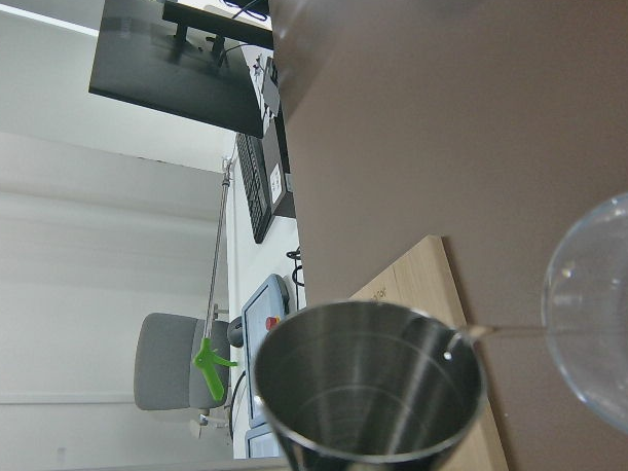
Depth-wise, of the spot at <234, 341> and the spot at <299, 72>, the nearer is the spot at <299, 72>.
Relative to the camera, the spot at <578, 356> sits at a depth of 6.0 in.
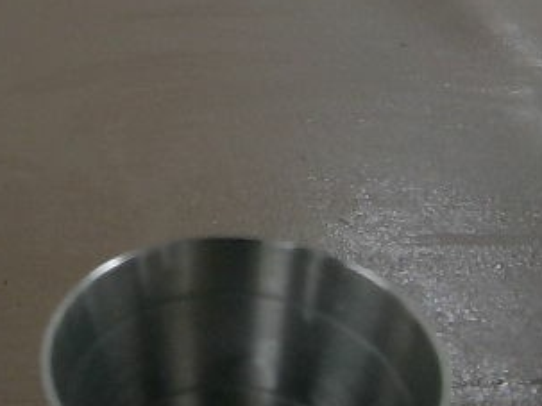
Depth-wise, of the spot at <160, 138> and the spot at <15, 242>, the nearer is the spot at <15, 242>.
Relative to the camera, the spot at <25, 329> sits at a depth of 10.3 in.
